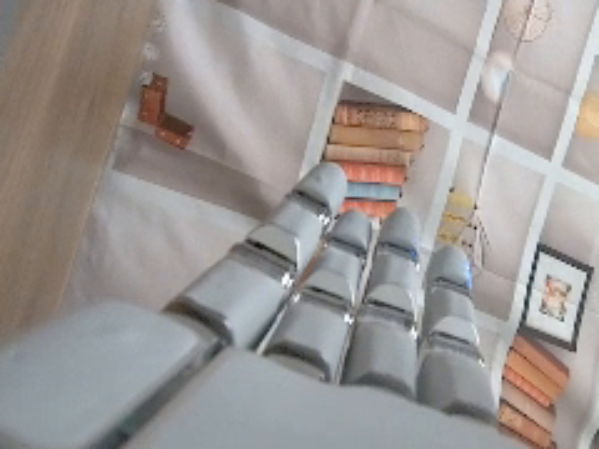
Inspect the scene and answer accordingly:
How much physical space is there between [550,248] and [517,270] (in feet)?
0.174

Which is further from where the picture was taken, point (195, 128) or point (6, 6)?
point (195, 128)

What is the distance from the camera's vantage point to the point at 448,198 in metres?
0.654

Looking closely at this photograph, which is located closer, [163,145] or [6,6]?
[6,6]

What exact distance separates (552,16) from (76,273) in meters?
0.602

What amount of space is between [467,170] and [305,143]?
196 millimetres

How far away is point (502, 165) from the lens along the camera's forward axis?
65.8 centimetres

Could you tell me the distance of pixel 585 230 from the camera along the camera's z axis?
2.203 ft

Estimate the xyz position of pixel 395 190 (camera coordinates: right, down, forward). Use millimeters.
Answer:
(116, -36, 650)

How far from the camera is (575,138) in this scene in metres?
0.662

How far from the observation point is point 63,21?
1.394ft

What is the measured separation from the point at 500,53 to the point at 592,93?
136mm

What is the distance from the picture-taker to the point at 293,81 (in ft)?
2.089

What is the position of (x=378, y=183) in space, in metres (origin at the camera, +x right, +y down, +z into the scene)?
(0.095, -0.044, 0.649)

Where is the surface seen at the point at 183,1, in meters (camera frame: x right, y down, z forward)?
(-0.110, -0.210, 0.628)

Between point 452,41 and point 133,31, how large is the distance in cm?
33.8

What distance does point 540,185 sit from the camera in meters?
0.663

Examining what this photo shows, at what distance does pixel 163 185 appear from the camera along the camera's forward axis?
629mm

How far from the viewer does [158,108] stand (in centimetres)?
62.4

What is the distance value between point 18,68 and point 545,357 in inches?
24.34
